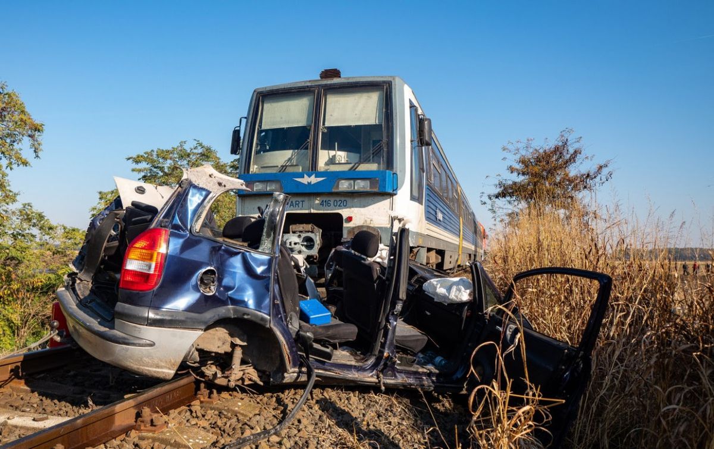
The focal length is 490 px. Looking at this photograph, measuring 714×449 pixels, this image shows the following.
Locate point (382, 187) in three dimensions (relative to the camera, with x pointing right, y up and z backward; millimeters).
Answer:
(355, 514, -6684)

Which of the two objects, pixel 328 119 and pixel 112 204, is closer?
pixel 112 204

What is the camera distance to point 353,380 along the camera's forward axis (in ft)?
11.5

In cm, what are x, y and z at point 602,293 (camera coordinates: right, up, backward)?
(144, -40, -286)

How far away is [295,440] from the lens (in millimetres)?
2979

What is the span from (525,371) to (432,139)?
7.46 meters

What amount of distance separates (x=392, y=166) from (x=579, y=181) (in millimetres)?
9798

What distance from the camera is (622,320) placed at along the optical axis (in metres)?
3.85

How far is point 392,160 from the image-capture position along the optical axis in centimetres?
686

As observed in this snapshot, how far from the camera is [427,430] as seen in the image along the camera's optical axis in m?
3.35

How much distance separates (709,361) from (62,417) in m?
3.93

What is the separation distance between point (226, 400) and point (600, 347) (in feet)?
9.45

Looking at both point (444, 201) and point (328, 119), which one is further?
point (444, 201)

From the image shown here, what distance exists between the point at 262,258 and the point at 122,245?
4.48ft

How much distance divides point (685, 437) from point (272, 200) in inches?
111

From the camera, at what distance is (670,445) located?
8.93 feet

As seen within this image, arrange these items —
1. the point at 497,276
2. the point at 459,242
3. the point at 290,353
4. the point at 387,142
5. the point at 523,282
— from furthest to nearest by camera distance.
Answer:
the point at 459,242, the point at 497,276, the point at 387,142, the point at 523,282, the point at 290,353

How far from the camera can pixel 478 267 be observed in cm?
392

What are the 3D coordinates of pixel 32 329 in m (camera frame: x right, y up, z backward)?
(-5.26, -1.71, -7.90)

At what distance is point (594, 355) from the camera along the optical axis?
12.1 ft

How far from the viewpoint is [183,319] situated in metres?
2.86

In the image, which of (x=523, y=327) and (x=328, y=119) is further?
(x=328, y=119)

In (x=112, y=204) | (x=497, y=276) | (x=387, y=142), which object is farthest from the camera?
(x=497, y=276)
